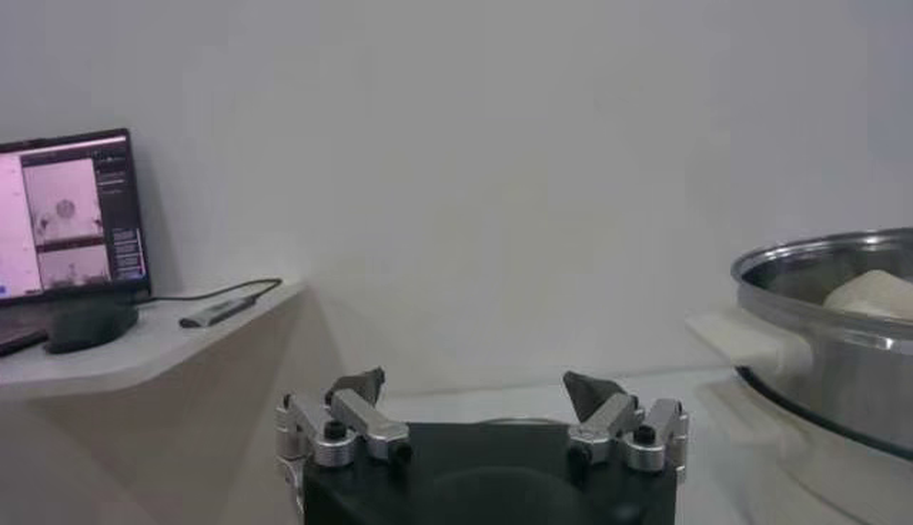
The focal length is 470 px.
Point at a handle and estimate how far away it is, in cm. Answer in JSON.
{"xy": [752, 343], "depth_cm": 29.4}
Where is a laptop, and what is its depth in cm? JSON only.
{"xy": [74, 261], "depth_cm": 69.4}
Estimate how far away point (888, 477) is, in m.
0.252
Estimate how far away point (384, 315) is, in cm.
71.0
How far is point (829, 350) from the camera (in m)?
0.264
